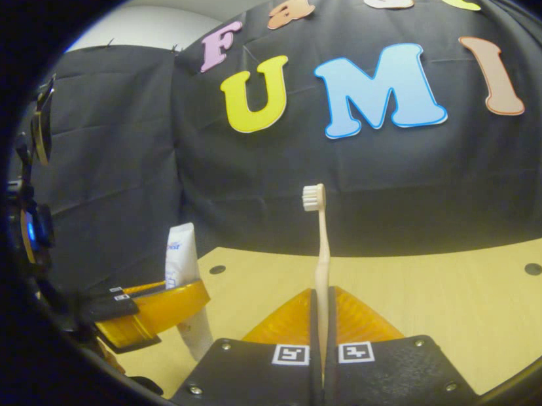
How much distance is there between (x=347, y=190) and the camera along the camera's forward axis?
1.884ft

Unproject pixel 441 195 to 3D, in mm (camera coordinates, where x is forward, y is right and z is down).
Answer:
(413, 438, -21)

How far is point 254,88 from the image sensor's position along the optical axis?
0.691m

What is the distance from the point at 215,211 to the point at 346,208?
59.8 centimetres

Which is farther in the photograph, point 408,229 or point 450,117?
point 408,229

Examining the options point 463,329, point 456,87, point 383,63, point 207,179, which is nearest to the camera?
point 463,329

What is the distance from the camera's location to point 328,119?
21.87 inches

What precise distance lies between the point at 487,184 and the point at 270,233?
2.460ft

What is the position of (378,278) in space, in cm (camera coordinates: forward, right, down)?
(37.6, 22.0, 18.8)

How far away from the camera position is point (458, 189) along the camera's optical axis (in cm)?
37.8

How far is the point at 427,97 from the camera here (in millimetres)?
363

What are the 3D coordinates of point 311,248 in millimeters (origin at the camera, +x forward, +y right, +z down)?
(698, 137, 178)

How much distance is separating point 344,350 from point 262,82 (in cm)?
83.7

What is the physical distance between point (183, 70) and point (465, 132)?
128.5 cm

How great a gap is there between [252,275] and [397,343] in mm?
505

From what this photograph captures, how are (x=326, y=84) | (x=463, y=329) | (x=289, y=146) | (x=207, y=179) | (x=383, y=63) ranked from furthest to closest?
(x=207, y=179) → (x=289, y=146) → (x=326, y=84) → (x=383, y=63) → (x=463, y=329)

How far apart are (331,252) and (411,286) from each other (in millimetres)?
350

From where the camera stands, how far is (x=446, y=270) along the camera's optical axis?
302 millimetres

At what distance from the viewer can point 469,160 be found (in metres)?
0.340

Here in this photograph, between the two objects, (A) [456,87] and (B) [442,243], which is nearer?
(A) [456,87]

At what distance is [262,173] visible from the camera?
746mm

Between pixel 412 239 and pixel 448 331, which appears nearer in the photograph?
pixel 448 331

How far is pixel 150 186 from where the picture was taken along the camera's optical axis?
0.977 meters
